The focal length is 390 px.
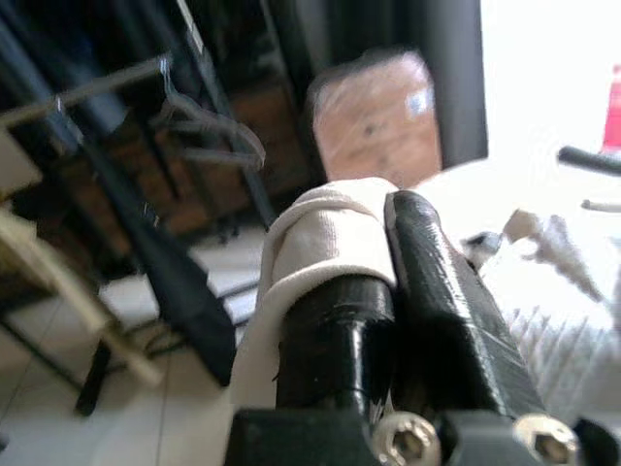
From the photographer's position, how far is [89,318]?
819 millimetres

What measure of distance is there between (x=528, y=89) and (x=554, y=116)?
0.318 ft

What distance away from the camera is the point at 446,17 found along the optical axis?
1015mm

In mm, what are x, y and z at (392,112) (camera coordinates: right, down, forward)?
(229, -346, 1153)

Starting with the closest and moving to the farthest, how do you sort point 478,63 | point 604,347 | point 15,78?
point 604,347 → point 15,78 → point 478,63

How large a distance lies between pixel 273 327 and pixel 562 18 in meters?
1.108

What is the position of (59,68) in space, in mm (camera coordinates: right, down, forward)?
(-549, -345, 828)

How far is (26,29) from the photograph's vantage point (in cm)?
76.1

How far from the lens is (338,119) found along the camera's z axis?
1142 mm

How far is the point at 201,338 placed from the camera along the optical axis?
33.43 inches

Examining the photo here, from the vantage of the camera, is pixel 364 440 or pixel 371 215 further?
pixel 371 215

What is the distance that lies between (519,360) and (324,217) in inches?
1.64

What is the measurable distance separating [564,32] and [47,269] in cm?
122.8

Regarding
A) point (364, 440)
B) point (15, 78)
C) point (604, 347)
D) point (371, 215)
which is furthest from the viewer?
point (15, 78)

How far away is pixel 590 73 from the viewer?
2.990 ft

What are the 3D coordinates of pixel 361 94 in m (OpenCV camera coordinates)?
(0.132, -0.383, 1.109)

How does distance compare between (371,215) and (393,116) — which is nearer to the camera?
(371,215)

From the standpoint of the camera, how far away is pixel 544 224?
0.428 meters

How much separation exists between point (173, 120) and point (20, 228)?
373 mm

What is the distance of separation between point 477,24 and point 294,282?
3.840ft

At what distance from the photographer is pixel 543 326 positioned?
1.143 ft

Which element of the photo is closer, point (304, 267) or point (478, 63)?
point (304, 267)

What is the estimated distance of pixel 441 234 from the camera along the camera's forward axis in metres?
0.071
